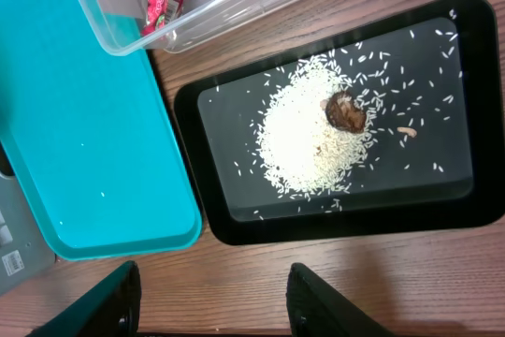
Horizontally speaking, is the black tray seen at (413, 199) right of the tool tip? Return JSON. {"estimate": true}
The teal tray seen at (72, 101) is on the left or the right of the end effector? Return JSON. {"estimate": "left"}
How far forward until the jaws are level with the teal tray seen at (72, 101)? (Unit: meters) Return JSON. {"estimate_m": 0.345}
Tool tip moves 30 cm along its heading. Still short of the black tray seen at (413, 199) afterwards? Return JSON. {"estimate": false}
